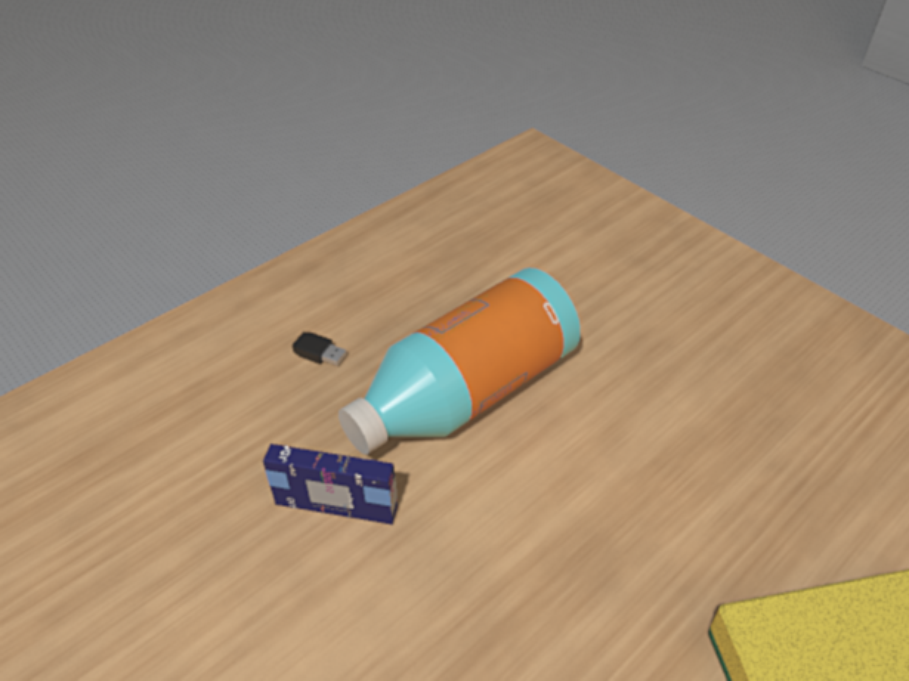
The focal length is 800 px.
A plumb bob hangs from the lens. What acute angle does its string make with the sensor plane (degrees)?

46°

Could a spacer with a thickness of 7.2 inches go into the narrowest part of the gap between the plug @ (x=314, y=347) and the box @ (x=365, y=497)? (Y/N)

N

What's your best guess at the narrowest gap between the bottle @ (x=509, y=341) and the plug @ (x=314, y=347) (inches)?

1.8 inches

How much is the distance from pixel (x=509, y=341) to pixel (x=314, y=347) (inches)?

5.5 inches

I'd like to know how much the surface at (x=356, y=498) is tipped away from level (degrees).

90°

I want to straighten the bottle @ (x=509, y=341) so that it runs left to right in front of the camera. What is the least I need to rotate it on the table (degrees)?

40°

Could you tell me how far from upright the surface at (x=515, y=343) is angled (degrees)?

43°

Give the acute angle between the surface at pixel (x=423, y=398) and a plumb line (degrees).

36°

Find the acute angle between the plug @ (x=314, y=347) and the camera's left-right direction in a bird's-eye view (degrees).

26°

